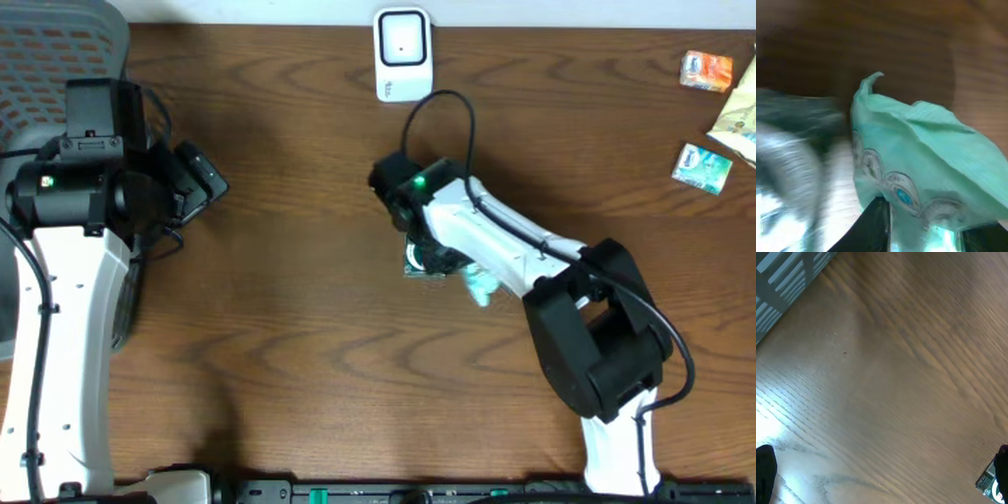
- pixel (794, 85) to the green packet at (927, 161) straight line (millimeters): 60
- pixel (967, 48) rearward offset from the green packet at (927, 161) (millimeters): 38
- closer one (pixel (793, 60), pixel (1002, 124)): pixel (793, 60)
